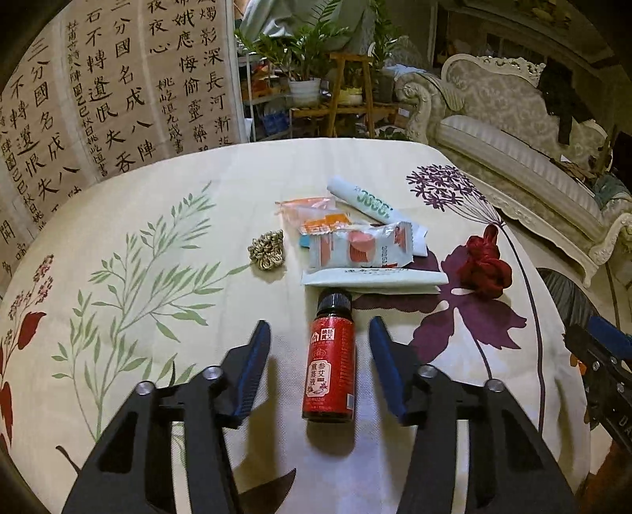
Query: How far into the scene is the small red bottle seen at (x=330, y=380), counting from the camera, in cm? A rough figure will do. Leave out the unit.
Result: 10
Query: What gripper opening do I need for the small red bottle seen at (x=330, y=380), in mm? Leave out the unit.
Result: 22
